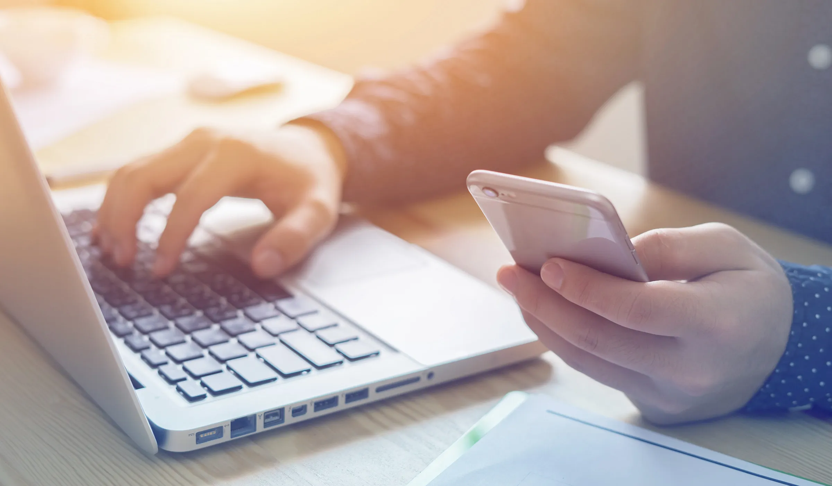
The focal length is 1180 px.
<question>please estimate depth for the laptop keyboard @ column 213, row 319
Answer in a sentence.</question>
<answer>I'd estimate 65.4 centimeters.</answer>
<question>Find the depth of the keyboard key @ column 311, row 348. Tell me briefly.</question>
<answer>Depth: 62.1 centimeters.</answer>
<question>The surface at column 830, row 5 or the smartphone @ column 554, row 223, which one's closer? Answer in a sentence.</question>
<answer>The smartphone @ column 554, row 223 is the nearer one.</answer>
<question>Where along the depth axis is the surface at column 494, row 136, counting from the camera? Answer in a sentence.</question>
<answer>It's about 95.3 centimeters away.</answer>
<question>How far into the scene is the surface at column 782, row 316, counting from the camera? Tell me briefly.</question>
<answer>Approximately 60.1 centimeters.</answer>
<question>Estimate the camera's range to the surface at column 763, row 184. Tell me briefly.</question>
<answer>92.6 centimeters, roughly.</answer>
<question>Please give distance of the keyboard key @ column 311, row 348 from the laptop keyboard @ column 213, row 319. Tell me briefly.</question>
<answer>Around 6.7 centimeters.</answer>
